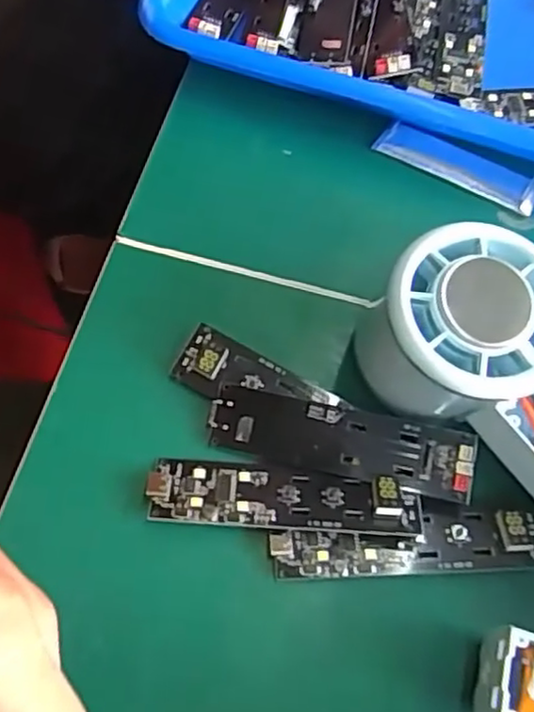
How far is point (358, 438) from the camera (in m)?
0.234
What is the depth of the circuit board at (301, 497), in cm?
23.2
